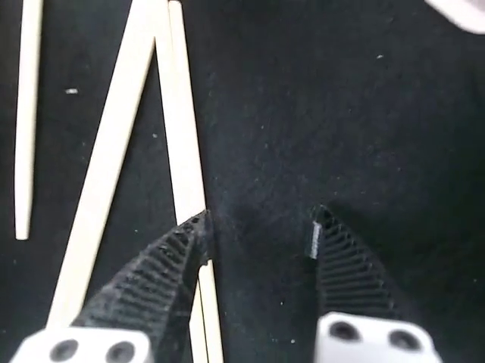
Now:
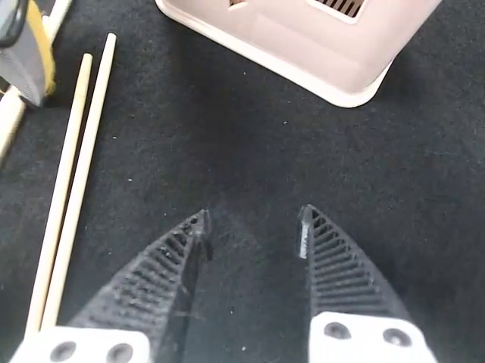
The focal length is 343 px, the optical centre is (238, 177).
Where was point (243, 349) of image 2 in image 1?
[292, 340]
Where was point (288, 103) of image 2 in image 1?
[383, 24]
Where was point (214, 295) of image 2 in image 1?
[260, 283]
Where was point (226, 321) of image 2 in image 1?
[274, 311]
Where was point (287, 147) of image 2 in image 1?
[373, 97]
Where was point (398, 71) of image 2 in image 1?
out of view
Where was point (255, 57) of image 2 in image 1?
out of view
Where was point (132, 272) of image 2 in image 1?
on the gripper
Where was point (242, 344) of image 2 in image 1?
[290, 336]
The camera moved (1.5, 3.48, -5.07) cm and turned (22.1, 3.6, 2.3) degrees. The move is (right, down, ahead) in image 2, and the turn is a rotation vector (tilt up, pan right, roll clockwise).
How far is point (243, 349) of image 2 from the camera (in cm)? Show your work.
In image 1: (292, 340)
Lens distortion: small
With the camera's turn undone = (292, 340) rotated by (-22.1, -3.6, -2.3) degrees = (296, 545)
Parallax in y = 545 − 349 = 196 px
Pixels from centre = 545 − 177 = 368 px
Depth = (focal length × move down − pixels from centre × move ahead) ÷ parallax = (343 × 3.48 − 368 × (-5.07)) ÷ 196 = (1193.64 − (-1865.76)) ÷ 196 = 3059.4 ÷ 196 = 15.6 cm
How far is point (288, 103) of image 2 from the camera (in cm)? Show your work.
In image 1: (383, 24)
Lens distortion: small
With the camera's turn undone = (383, 24) rotated by (-22.1, -3.6, -2.3) degrees = (344, 163)
Parallax in y = 163 − 103 = 60 px
Pixels from centre = 163 − 177 = -14 px
Depth = (focal length × move down − pixels from centre × move ahead) ÷ parallax = (343 × 3.48 − (-14) × (-5.07)) ÷ 60 = (1193.64 − 70.98) ÷ 60 = 1122.66 ÷ 60 = 18.7 cm
